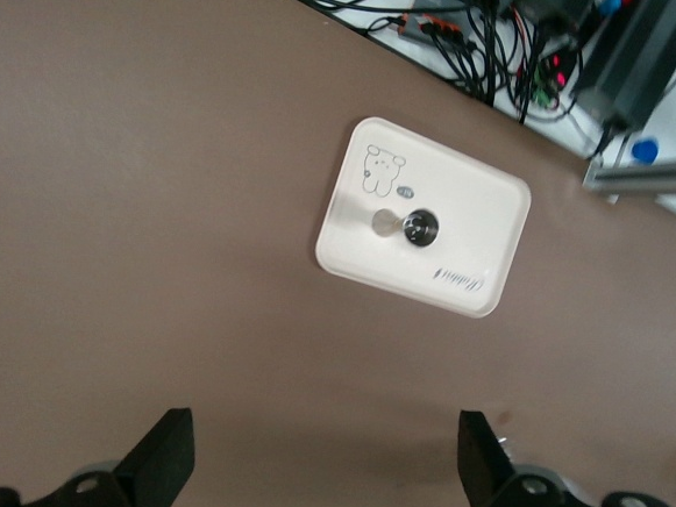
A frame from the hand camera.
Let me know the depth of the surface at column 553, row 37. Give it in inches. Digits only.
26.8

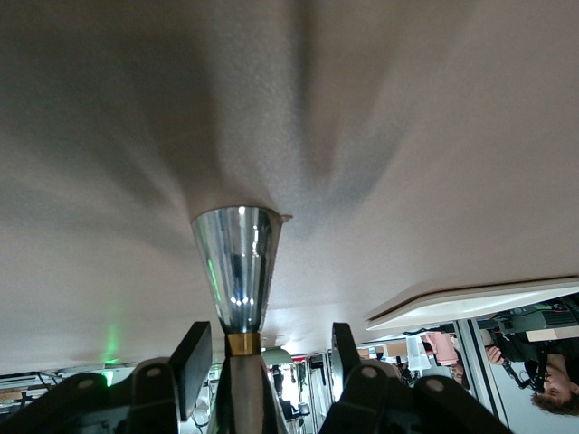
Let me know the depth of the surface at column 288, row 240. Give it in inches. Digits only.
7.3

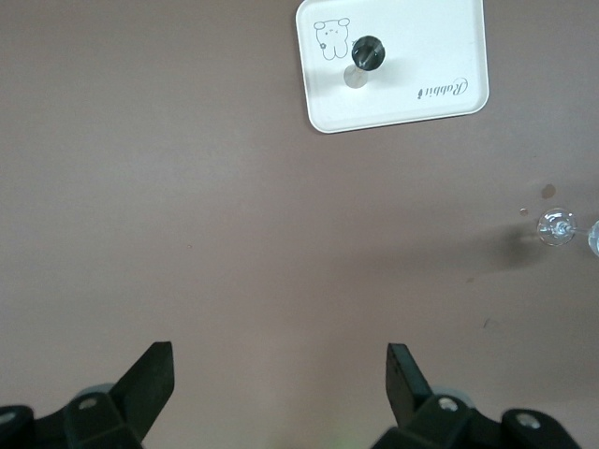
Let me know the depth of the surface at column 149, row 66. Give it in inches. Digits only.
24.1

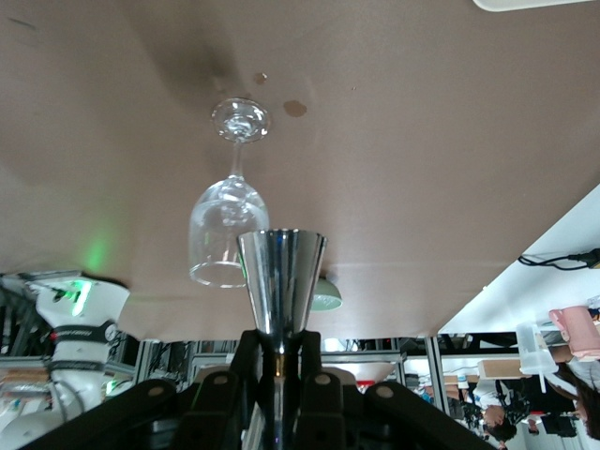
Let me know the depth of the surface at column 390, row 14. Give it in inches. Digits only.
12.6

